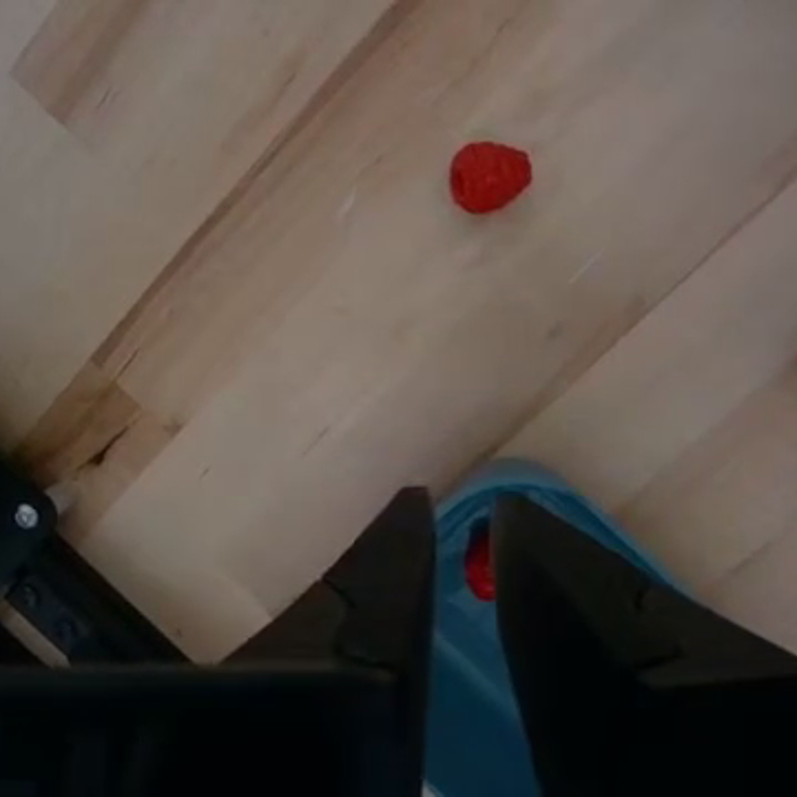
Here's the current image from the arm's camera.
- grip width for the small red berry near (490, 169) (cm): 3
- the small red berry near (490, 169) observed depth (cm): 23
